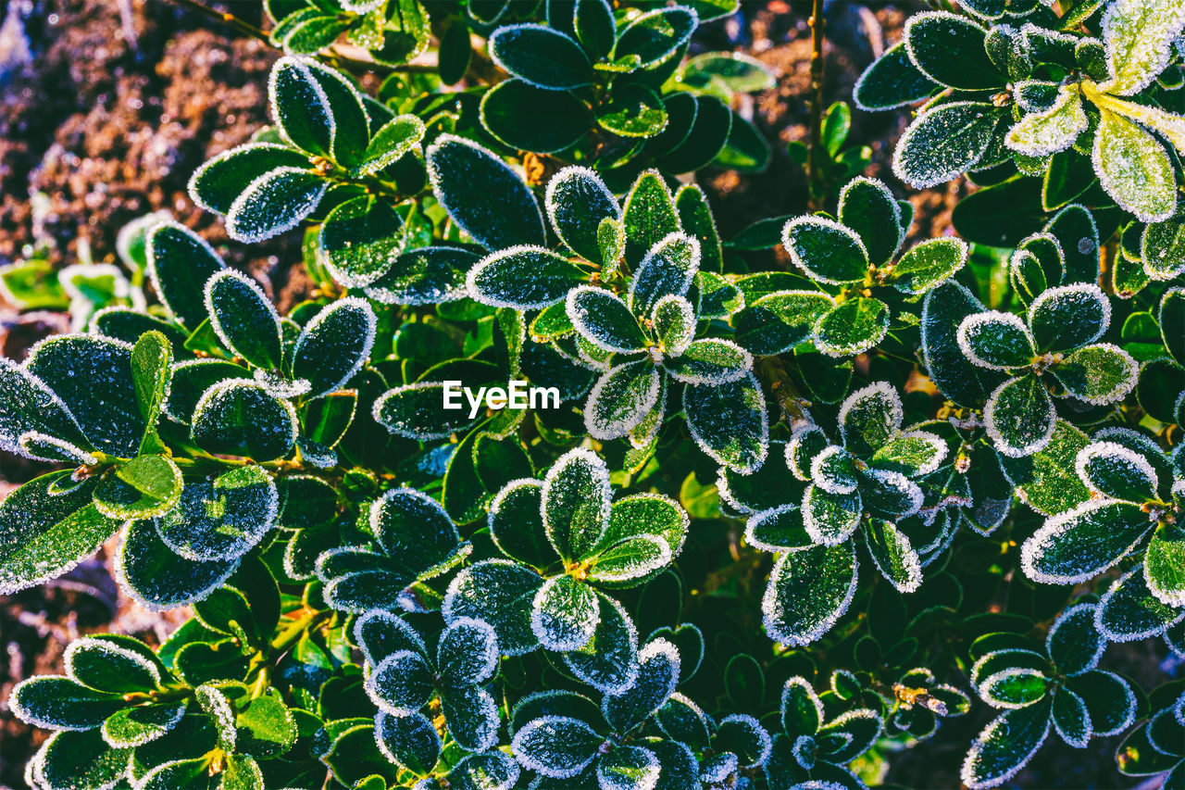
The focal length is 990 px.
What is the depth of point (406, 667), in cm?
17.4
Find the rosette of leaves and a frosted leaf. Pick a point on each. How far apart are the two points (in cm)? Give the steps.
Rosette of leaves: pixel (842, 515), depth ≈ 16.4 cm
Frosted leaf: pixel (1083, 541), depth ≈ 16.5 cm
Gap across the image ≈ 4.1 cm
Depth gap = 16.5 - 16.4 = 0.1 cm
Distance = sqrt(gap across the image^2 + depth gap^2) = sqrt(4.1^2 + 0.1^2) = 4.1 cm
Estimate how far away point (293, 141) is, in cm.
18.7
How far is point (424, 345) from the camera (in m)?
0.22
